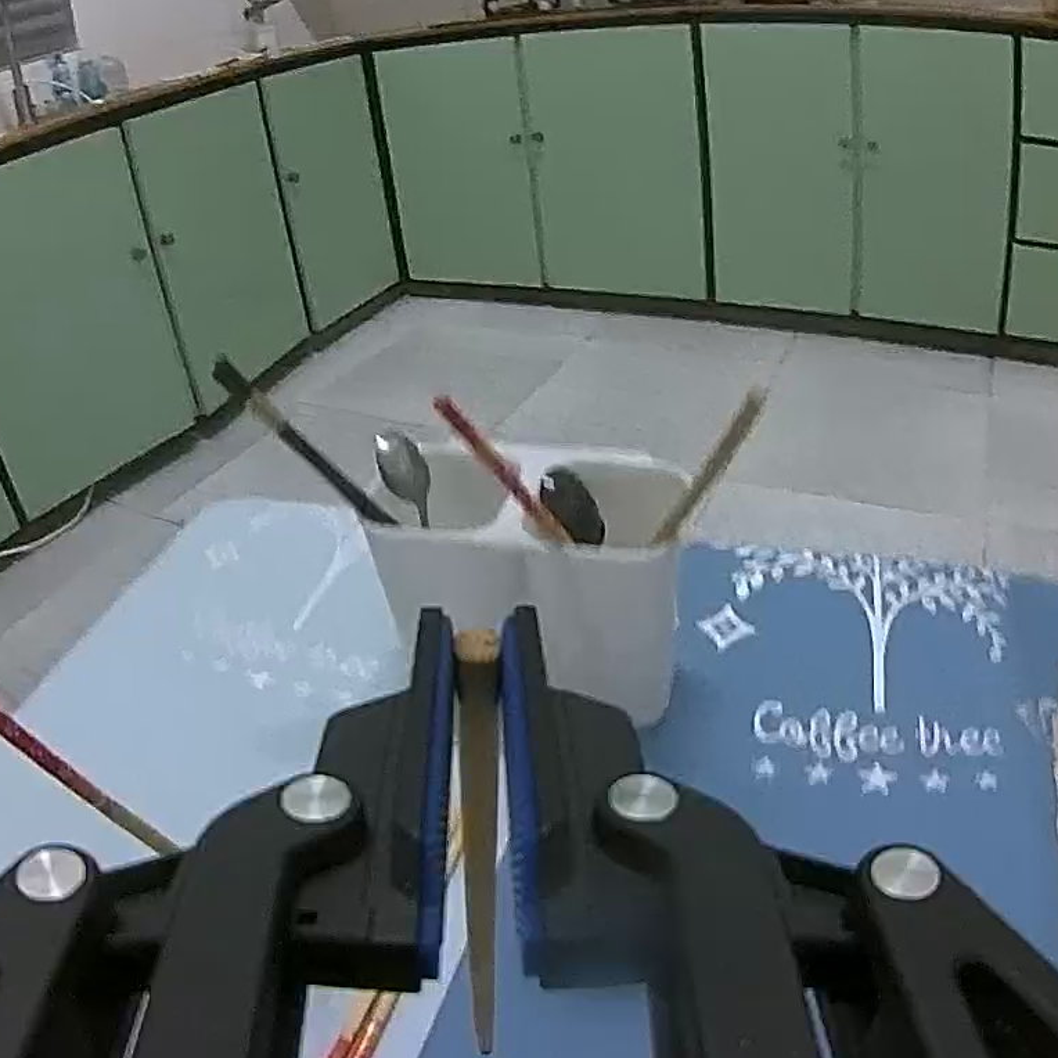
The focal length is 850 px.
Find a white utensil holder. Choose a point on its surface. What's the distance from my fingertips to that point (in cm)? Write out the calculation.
Where the fingertips would meet: at (482, 663), depth ≈ 12.9 cm
White utensil holder: at (483, 562), depth ≈ 38.1 cm
Ahead = object depth - fingertip depth = 38.1 - 12.9 = 25.2 cm
Right of the fingertips ≈ 0.3 cm
Down from the fingertips ≈ 2.4 cm
Straight-line distance = sqrt(ahead^2 + right^2 + down^2) = sqrt(25.2^2 + 0.3^2 + 2.4^2) = 25.3 cm
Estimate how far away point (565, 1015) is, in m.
0.280
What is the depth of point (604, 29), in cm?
184.8
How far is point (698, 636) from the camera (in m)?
0.462
